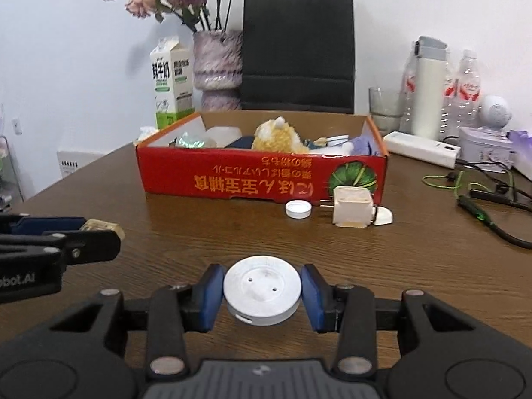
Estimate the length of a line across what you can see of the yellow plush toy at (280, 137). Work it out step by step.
Physical span ~ 4.2 cm
Opposite edges: (280, 153), (282, 117)
Span in pixels = sqrt((282 - 280)**2 + (153 - 117)**2) = 36 px
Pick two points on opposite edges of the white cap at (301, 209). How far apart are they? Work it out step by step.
Physical span ~ 3.0 cm
Opposite edges: (285, 209), (311, 209)
Span in pixels = 311 - 285 = 26 px
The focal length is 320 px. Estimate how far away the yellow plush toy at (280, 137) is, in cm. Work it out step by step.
Distance from the camera = focal length * physical span / span in pixels = 320 * 4.2 / 36 = 37.3 cm
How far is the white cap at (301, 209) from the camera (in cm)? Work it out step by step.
Distance from the camera = focal length * physical span / span in pixels = 320 * 3.0 / 26 = 36.9 cm
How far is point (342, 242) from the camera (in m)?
0.32
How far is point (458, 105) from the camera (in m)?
0.61
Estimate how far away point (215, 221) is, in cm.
36.7
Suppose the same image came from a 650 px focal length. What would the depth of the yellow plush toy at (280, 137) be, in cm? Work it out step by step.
Distance from the camera = focal length * physical span / span in pixels = 650 * 4.2 / 36 = 75.8 cm
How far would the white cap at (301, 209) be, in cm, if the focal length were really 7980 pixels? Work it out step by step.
Distance from the camera = focal length * physical span / span in pixels = 7980 * 3.0 / 26 = 920.8 cm
